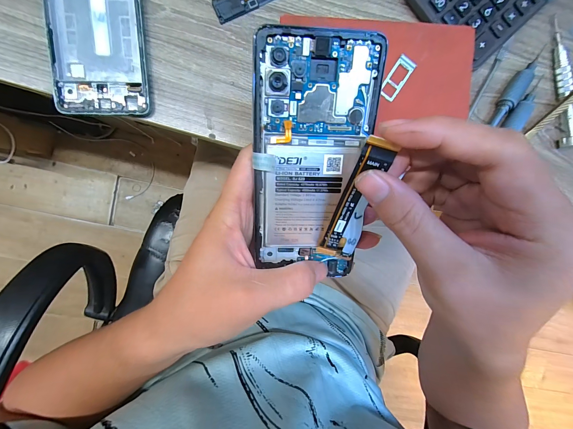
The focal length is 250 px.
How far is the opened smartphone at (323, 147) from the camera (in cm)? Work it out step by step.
Edge pixels: (345, 29), (328, 277)
True span across the line of sight ≈ 16.0 cm
Span in pixels = √((345 - 328)² + (277 - 29)²) = 249 px
Depth = focal length · true span / span in pixels = 250 · 16.0 / 249 = 16.1 cm
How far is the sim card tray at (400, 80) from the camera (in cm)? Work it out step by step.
Edge pixels: (410, 58), (383, 97)
True span across the line of sight ≈ 3.8 cm
Span in pixels = √((410 - 383)² + (97 - 58)²) = 47 px
Depth = focal length · true span / span in pixels = 250 · 3.8 / 47 = 20.2 cm
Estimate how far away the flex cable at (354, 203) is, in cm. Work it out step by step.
Edge pixels: (386, 140), (333, 255)
True span across the line of sight ≈ 7.9 cm
Span in pixels = √((386 - 333)² + (255 - 140)²) = 127 px
Depth = focal length · true span / span in pixels = 250 · 7.9 / 127 = 15.6 cm
